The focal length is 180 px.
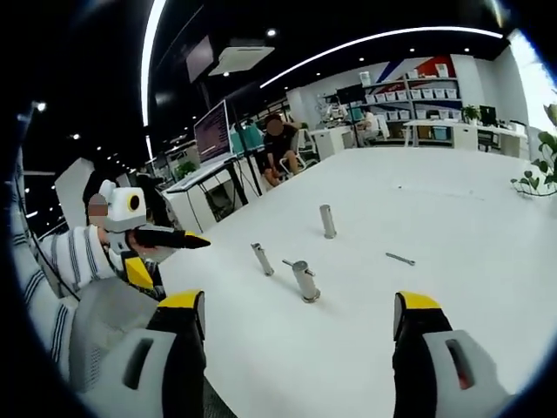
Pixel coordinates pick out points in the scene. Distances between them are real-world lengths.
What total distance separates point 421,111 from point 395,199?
4.695 metres

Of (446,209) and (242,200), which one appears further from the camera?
(242,200)

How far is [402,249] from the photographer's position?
260 mm

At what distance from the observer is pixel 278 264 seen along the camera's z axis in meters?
0.328

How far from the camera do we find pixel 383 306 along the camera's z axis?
0.189 m

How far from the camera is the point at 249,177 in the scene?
7.234 ft

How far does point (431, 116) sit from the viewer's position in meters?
3.019

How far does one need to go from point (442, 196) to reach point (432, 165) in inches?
10.54

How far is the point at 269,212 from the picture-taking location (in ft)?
1.785

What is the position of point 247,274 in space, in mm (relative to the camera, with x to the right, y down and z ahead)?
(-79, 115, 323)

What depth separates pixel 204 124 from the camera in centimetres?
73.6

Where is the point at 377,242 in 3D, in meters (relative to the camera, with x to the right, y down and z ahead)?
(0.153, 0.053, 0.298)

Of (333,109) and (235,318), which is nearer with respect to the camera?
(235,318)

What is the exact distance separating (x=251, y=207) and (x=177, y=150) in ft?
17.277

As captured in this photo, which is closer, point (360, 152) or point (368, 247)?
point (368, 247)

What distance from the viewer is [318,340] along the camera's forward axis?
0.177m

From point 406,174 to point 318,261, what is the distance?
17.65 inches
